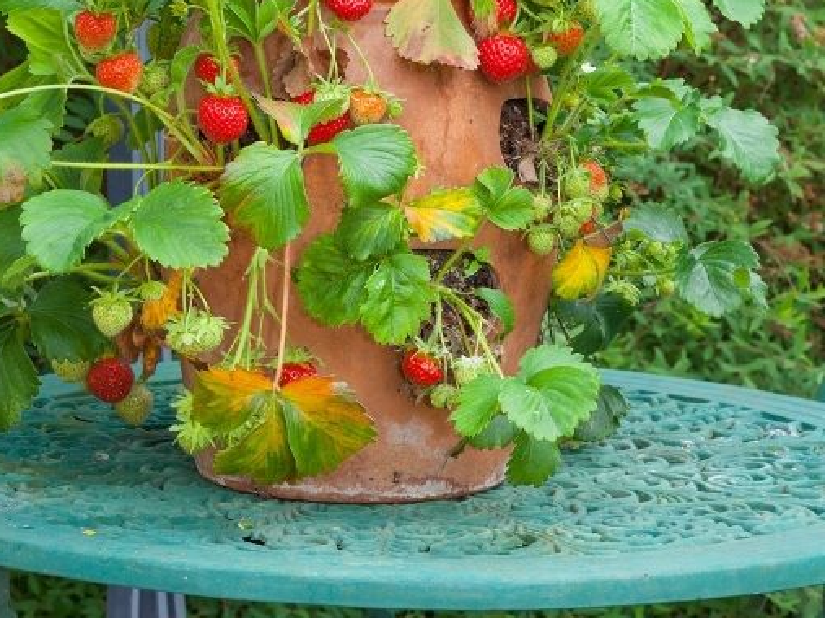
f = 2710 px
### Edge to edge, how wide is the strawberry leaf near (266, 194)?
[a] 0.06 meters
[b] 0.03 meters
[a] 0.06 meters

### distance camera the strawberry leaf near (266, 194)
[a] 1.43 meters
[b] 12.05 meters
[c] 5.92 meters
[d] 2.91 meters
[a] 1.43 meters

